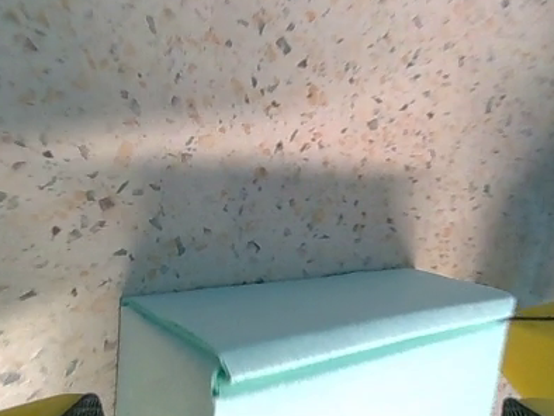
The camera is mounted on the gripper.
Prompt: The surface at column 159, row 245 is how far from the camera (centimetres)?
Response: 12.8 cm

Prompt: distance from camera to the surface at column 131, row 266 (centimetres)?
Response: 12.5 cm

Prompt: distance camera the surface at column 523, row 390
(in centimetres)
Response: 19.4 cm

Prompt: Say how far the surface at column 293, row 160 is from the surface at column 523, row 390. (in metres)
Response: 0.125 m

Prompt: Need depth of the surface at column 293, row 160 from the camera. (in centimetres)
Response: 14.8 cm

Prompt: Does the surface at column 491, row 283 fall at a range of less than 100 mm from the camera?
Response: No

